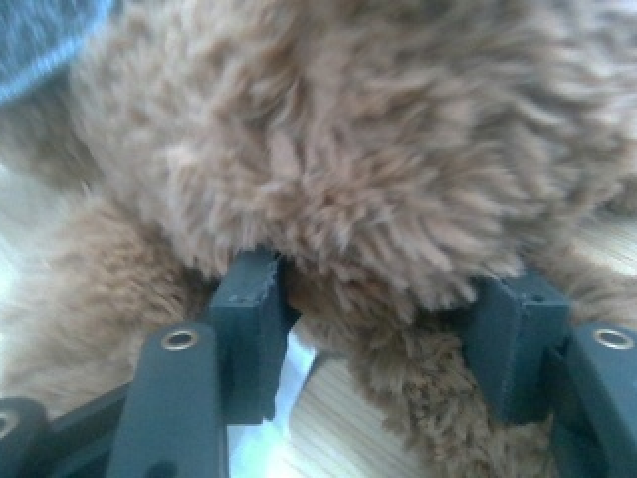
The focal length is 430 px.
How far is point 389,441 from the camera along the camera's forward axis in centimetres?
12.0

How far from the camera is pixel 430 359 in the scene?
0.09m

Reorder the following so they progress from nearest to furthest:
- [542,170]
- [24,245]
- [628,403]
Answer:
[628,403]
[542,170]
[24,245]

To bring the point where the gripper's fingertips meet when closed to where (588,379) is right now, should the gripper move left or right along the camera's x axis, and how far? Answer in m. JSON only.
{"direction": "right", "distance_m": 0.025}

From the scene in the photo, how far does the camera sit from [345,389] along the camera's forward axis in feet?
0.41

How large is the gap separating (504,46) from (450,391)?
0.204ft

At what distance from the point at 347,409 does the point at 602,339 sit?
3.13 inches

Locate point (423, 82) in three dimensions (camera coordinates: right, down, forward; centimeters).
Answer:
(1.7, -2.6, 7.1)

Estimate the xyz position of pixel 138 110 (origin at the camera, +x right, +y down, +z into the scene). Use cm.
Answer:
(-4.0, -2.9, 9.7)

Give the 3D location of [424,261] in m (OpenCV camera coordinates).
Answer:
(0.019, 0.004, 0.078)

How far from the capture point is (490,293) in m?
0.08

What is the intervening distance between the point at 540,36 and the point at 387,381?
0.07 m

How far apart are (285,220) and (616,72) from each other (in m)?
0.06

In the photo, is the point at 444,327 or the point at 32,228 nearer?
the point at 444,327

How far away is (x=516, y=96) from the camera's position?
0.229 ft

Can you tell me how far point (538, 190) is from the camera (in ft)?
0.25

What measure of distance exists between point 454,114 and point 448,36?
12mm

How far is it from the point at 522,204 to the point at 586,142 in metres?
0.01

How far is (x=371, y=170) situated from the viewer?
0.255 feet

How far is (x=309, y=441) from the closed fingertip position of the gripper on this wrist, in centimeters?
5.4

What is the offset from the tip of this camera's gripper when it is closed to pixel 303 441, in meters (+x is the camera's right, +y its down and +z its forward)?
(-0.017, 0.051, 0.011)

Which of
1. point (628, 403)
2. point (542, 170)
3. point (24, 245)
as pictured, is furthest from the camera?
point (24, 245)

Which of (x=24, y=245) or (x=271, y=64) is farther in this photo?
(x=24, y=245)

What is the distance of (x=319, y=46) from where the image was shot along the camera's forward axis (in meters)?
0.07

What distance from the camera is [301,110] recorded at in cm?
7.9

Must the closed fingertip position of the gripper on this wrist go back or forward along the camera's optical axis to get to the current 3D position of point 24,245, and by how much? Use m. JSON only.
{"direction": "forward", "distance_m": 0.088}

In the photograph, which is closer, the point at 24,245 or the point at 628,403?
the point at 628,403
